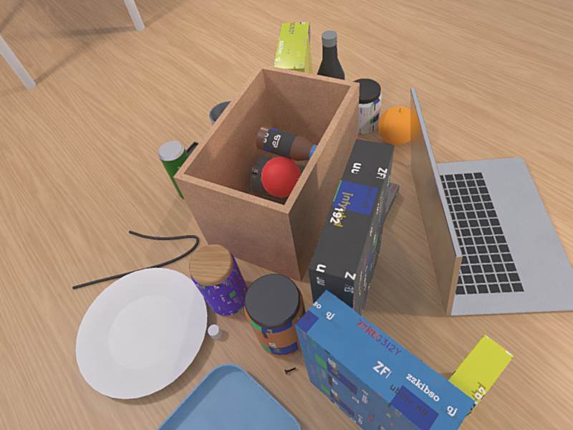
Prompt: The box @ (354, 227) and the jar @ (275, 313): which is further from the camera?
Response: the jar

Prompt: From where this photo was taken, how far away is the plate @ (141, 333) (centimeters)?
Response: 73.6 centimeters

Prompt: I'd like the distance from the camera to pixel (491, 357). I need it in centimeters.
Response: 48.5 centimeters

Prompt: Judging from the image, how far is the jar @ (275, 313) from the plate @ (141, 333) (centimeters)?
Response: 29.7 centimeters

